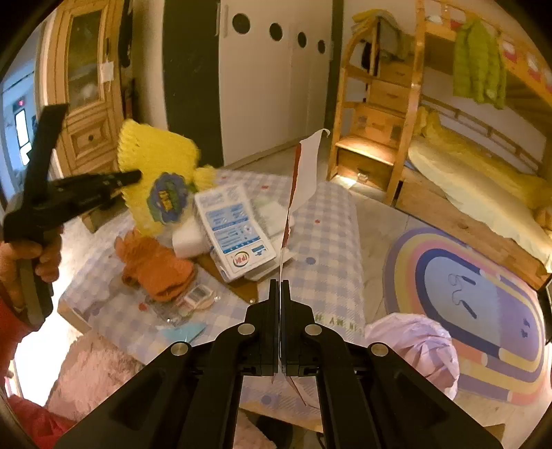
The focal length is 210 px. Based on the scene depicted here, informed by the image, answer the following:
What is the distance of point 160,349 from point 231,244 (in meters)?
0.147

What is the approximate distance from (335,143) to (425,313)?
110.6 cm

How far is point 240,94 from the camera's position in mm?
1200

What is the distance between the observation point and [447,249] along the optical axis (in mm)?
921

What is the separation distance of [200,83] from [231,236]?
1.193m

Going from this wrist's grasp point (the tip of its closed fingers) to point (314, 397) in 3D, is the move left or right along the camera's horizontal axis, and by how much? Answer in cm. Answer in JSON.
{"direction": "right", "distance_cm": 3.3}

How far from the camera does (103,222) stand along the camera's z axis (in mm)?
1011

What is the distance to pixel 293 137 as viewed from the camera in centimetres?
192.2

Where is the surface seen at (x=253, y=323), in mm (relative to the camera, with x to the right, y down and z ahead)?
(-11, 38, 85)

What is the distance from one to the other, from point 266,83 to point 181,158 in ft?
4.869

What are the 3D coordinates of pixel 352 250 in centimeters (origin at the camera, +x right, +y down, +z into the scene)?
(12.2, 2.5, 33.7)

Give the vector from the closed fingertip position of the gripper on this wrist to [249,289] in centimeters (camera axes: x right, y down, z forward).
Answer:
(-3.7, 3.1, 12.6)

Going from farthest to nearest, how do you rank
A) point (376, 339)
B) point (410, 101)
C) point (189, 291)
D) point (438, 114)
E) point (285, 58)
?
point (438, 114) → point (285, 58) → point (410, 101) → point (376, 339) → point (189, 291)

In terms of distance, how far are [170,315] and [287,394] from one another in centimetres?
15.9

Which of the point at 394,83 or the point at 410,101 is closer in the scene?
the point at 410,101

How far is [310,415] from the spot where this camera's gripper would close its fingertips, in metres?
0.136

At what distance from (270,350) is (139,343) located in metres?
0.211

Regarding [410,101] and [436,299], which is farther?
[410,101]

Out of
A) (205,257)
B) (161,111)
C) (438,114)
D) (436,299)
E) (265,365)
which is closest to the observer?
(265,365)

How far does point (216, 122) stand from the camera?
3.865 ft

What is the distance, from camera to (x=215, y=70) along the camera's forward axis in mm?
948

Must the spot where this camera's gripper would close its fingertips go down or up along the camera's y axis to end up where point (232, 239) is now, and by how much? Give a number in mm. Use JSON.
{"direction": "up", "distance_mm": 32}

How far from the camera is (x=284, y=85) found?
4.786 ft

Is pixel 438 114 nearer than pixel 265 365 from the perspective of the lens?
No

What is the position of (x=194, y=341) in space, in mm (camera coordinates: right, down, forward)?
(-92, 116, 199)

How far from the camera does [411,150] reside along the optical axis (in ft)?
3.180

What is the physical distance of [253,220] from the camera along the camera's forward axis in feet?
0.772
